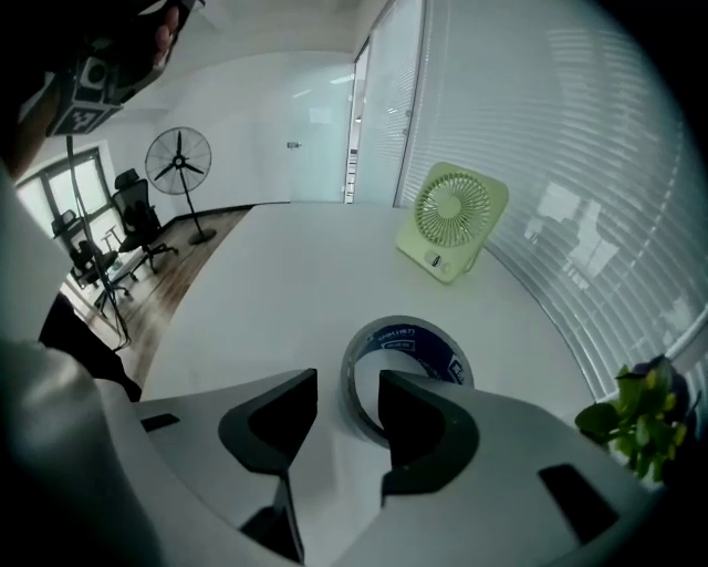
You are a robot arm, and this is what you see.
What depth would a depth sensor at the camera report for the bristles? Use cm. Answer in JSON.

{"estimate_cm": null}

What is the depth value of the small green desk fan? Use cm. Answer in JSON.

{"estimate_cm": 20.1}

